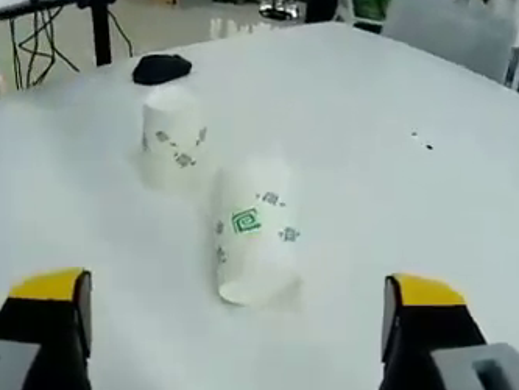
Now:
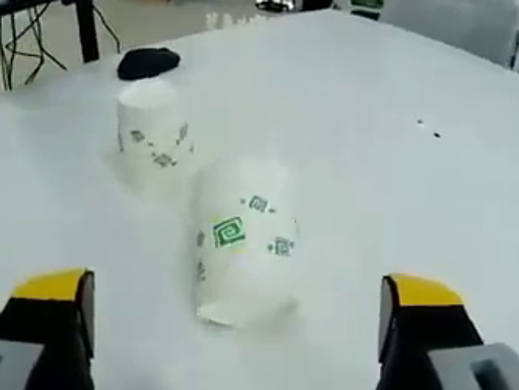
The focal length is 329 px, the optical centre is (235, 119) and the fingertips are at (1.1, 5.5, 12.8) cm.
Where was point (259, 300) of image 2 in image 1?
[271, 279]
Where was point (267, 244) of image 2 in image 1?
[278, 232]
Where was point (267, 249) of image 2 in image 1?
[278, 236]
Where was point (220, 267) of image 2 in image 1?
[238, 251]
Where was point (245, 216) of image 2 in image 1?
[260, 207]
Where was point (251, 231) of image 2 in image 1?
[265, 221]
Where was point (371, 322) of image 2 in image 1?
[375, 320]
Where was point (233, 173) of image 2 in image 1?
[245, 172]
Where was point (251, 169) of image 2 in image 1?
[258, 168]
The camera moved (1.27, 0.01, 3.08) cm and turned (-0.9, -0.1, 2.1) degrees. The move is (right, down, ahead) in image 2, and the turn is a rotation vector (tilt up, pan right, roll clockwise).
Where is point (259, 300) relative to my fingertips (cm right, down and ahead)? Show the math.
Match in image 1: (271, 279)
Lens distortion: too large to triangulate
Depth: about 14.9 cm
Right of the camera: about 1.2 cm
Down from the camera: about 9.2 cm
From the fingertips = (right, down, depth) - fingertips = (1.2, 9.2, 14.9) - (1.1, 5.5, 12.8) = (0.1, 3.7, 2.1) cm
Between the fingers? no
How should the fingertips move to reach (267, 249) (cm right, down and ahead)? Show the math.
Match in image 1: (278, 236)
Lens distortion: small
With the camera's turn undone = (278, 236) rotated by (0.9, 0.1, -2.1) degrees = (282, 229)
Shift in y = 229 - 249 = -20 px
Pixels from centre = 229 - 119 = 110 px
Depth = (focal length * move down - pixels from centre * move ahead) / shift = (329 * 0.01 - 110 * 3.08) / (-20) = (3.29 - 338.8) / (-20) = -335.51 / (-20) = 16.8 cm
Right of the camera: about 1.7 cm
Down from the camera: about 7.0 cm
From the fingertips = (right, down, depth) - fingertips = (1.7, 7.0, 16.8) - (1.1, 5.5, 12.8) = (0.6, 1.5, 4.0) cm
Between the fingers? no
